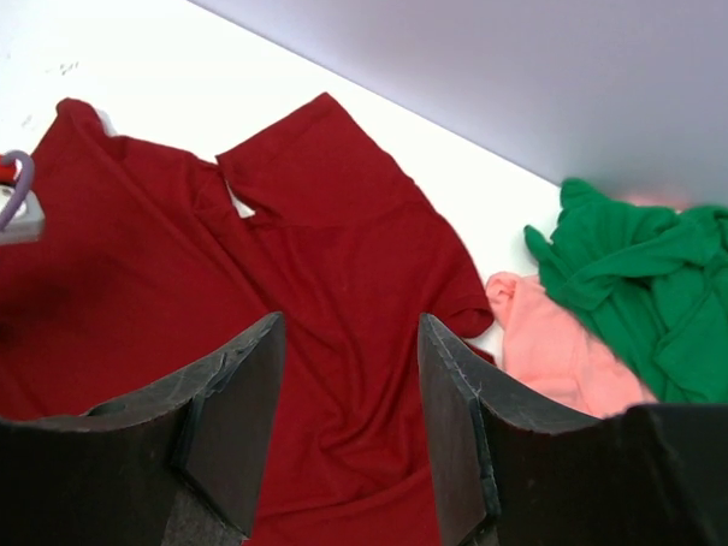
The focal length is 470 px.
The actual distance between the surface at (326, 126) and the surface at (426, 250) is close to 20.4 cm.
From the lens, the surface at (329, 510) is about 45.0 cm away.
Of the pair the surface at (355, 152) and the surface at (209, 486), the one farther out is the surface at (355, 152).
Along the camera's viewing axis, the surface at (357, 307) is 52.2 cm out.
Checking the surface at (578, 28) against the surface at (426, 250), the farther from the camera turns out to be the surface at (426, 250).
